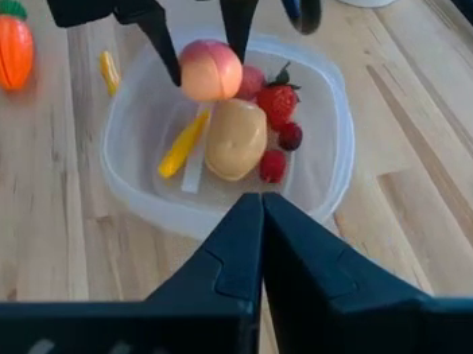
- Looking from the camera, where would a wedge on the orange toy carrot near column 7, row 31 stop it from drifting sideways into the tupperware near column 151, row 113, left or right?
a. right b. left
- a
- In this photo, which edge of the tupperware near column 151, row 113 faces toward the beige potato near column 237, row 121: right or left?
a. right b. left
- a
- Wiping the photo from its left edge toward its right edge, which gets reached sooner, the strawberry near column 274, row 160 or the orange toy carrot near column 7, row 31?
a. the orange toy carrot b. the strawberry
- a
